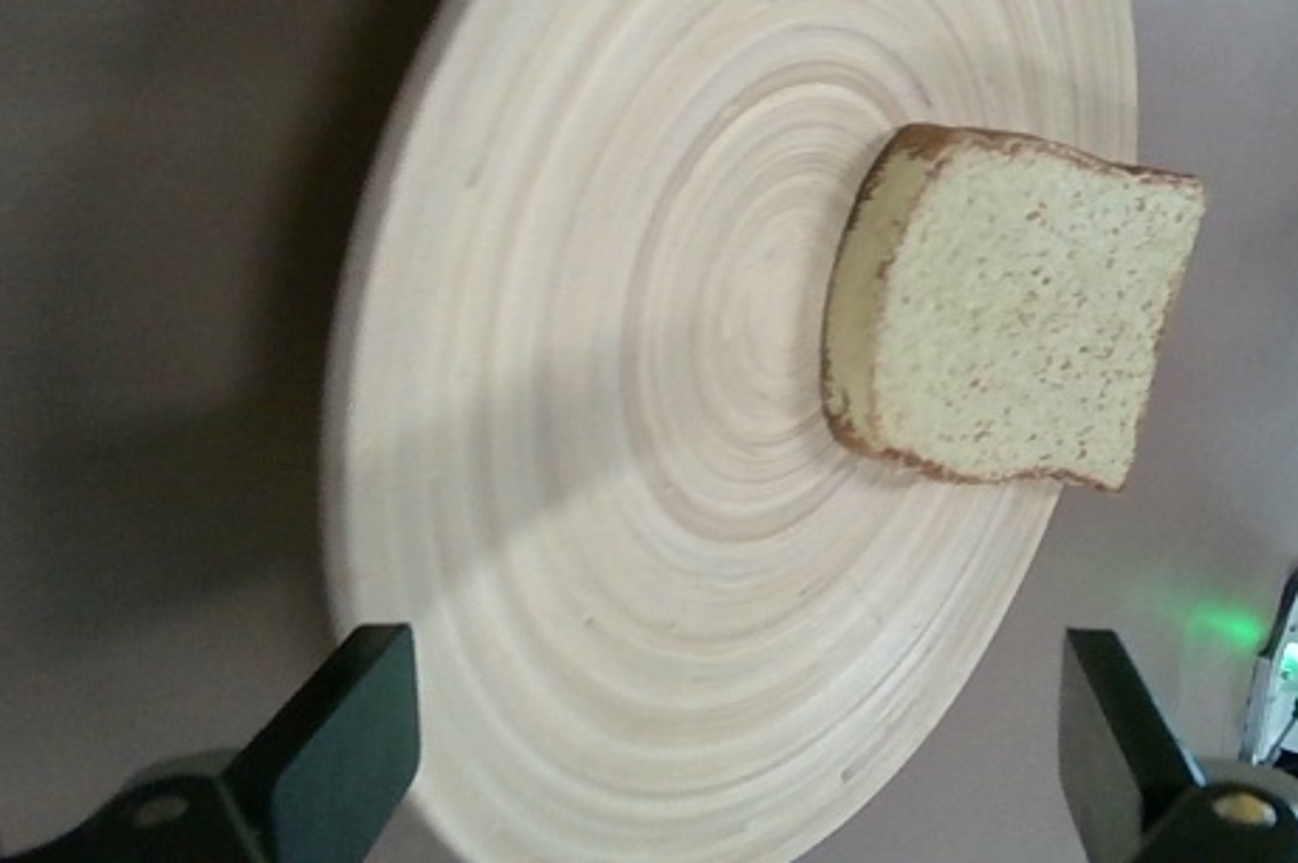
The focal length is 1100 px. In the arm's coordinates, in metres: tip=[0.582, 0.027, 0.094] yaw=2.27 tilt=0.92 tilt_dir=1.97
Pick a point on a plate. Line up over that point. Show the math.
Plate: pixel (602, 438)
Where the gripper would land: (470, 546)
Offset right in the picture ≈ 0.045 m
Offset up in the picture ≈ 0.000 m
Picture right, in the arm's axes = (cos(yaw), sin(yaw)) = (cos(2.27), sin(2.27)) = (-0.644, 0.765)
Picture up, in the arm's axes = (-sin(yaw), cos(yaw)) = (-0.765, -0.644)
Move = offset right × picture right + offset up × picture up = 0.045 × (-0.644, 0.765) + 0.000 × (-0.765, -0.644) = (-0.029, 0.034) m
New position = tip + move = (0.582, 0.027) + (-0.029, 0.034) = (0.553, 0.061) m
Length of the move = √((-0.029)² + 0.034²) = 0.045 m
Lined up before moving (within 0.02 m)? 0.045 ≥ 0.02, so no
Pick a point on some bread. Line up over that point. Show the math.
Bread: pixel (1011, 314)
Where the gripper would land: (470, 546)
Offset right in the picture ≈ 0.186 m
Offset up in the picture ≈ -0.007 m (measured in the arm's xy plane; from this camera angle, the point appears above the landing spot)
Picture right, in the arm's axes = (cos(yaw), sin(yaw)) = (cos(2.27), sin(2.27)) = (-0.644, 0.765)
Picture up, in the arm's axes = (-sin(yaw), cos(yaw)) = (-0.765, -0.644)
Move = offset right × picture right + offset up × picture up = 0.186 × (-0.644, 0.765) + (-0.007) × (-0.765, -0.644) = (-0.114, 0.147) m
New position = tip + move = (0.582, 0.027) + (-0.114, 0.147) = (0.468, 0.174) m
Length of the move = √((-0.114)² + 0.147²) = 0.186 m
Lined up before moving (within 0.02 m)? 0.186 ≥ 0.02, so no
